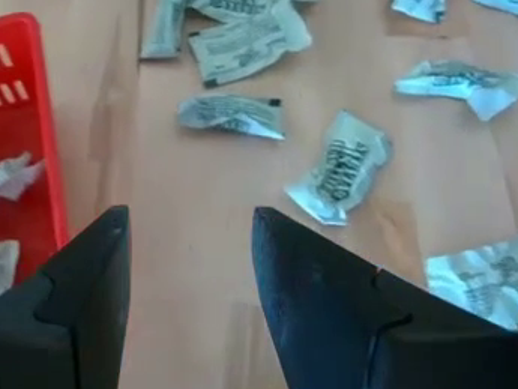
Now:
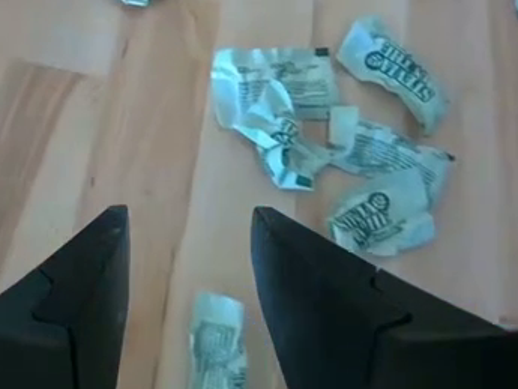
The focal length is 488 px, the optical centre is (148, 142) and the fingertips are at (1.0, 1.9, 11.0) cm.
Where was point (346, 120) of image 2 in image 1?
out of view
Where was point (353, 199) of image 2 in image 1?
out of view
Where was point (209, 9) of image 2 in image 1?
[402, 210]
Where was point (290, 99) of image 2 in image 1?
out of view
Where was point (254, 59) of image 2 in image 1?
[471, 261]
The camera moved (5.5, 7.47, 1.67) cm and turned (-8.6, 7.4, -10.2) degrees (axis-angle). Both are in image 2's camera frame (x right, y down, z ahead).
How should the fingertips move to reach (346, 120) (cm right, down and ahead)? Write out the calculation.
In image 1: out of view, so can't triangulate
Estimated depth ≈ 20.6 cm
Right of the camera = (x − centre x) × depth / focal length = (346 − 148) × 20.6 / 488 = 8.4 cm
Down from the camera = (y − centre y) × depth / focal length = (120 − 142) × 20.6 / 488 = -0.9 cm
Offset = (right, down, depth) − fingertips = (8.4, -0.9, 20.6) − (1.0, 1.9, 11.0) = (7.4, -2.8, 9.6) cm
Would the fingertips close on that exact spot? no
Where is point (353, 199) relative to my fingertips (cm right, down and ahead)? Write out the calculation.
In image 1: out of view, so can't triangulate
Estimated depth ≈ 19.9 cm
Right of the camera = (x − centre x) × depth / focal length = (353 − 148) × 19.9 / 488 = 8.4 cm
Down from the camera = (y − centre y) × depth / focal length = (199 − 142) × 19.9 / 488 = 2.3 cm
Offset = (right, down, depth) − fingertips = (8.4, 2.3, 19.9) − (1.0, 1.9, 11.0) = (7.4, 0.4, 8.9) cm
Would the fingertips close on that exact spot? no
